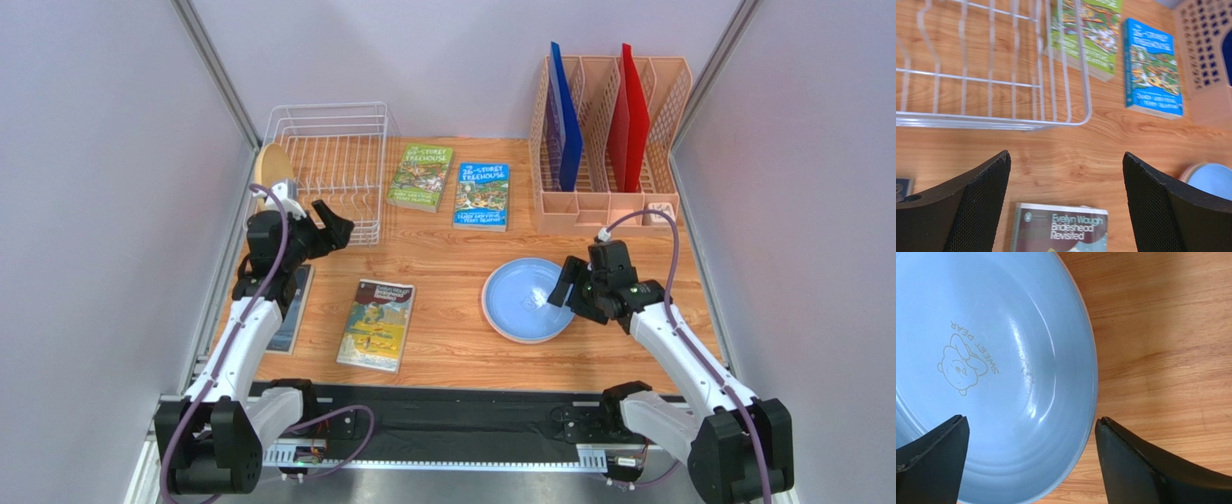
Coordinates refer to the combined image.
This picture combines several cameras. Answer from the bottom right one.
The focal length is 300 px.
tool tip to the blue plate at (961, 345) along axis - 2.5 inches.
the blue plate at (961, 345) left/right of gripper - Left.
